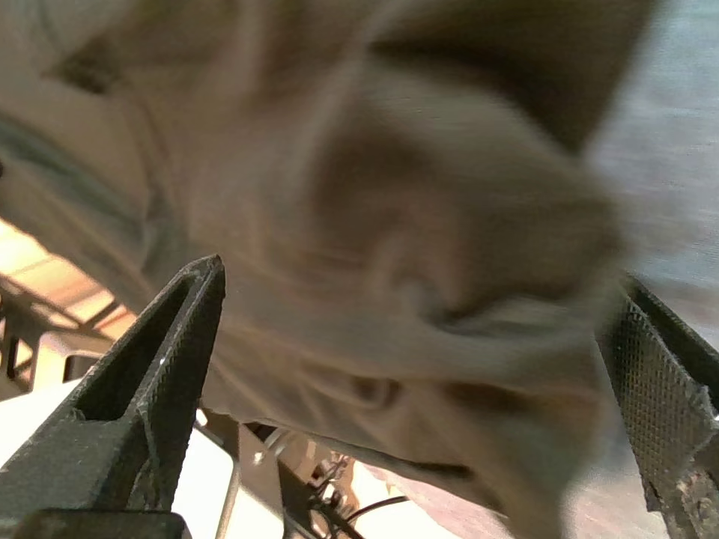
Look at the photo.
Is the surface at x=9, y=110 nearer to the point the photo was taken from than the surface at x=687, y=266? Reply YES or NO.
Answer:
NO
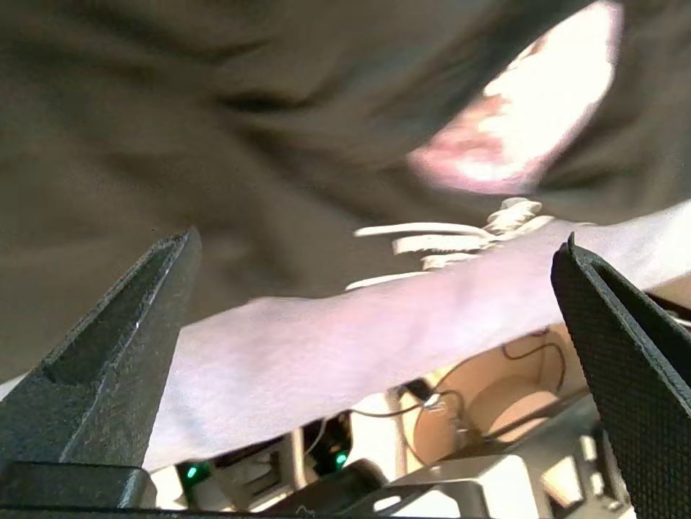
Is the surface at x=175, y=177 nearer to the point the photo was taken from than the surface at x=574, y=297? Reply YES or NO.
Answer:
NO
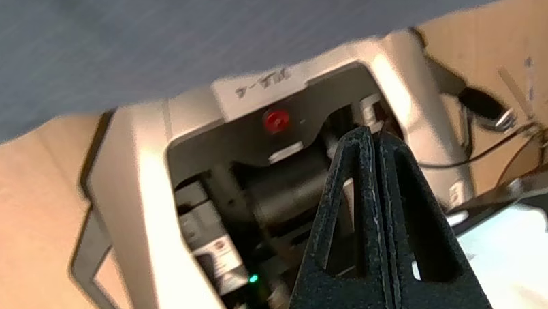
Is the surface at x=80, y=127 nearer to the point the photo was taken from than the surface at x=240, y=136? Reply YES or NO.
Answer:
NO
